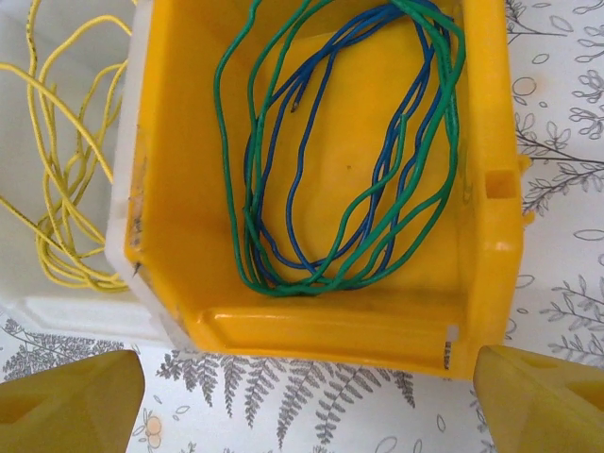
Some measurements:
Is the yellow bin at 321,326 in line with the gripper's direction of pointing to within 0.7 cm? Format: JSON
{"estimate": false}

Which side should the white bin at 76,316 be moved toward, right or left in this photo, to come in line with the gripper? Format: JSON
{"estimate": "right"}

